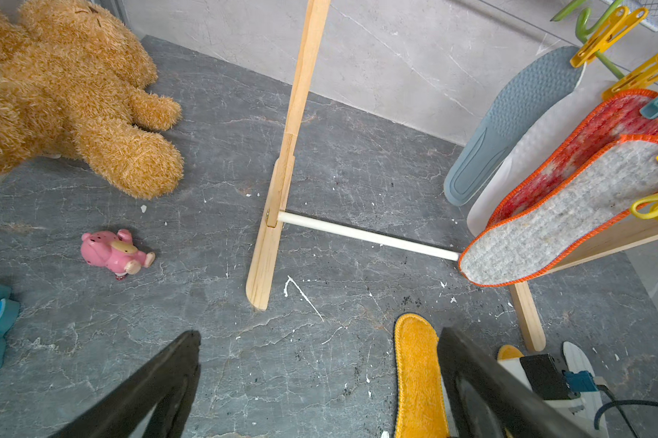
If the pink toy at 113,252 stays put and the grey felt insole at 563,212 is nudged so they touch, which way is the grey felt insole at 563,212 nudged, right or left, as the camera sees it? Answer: Left
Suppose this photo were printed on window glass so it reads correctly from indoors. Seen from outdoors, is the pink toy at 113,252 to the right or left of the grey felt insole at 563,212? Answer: Right
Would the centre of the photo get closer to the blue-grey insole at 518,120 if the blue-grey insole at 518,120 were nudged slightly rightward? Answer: No
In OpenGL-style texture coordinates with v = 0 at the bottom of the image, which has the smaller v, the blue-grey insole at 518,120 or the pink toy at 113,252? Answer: The pink toy
